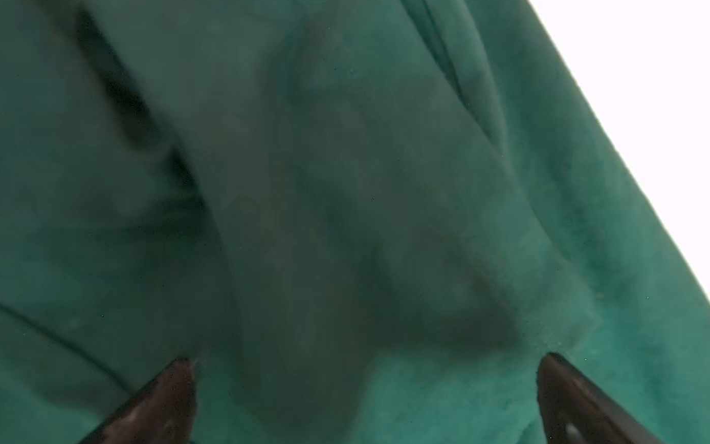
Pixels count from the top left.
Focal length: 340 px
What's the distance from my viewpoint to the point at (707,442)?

0.132 m

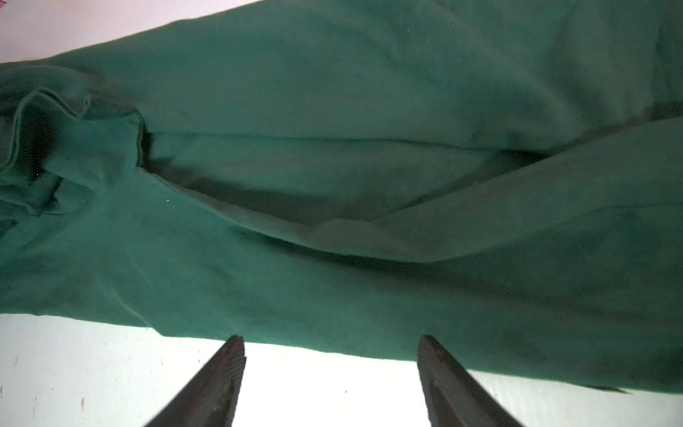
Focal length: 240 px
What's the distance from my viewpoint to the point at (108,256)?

0.203 m

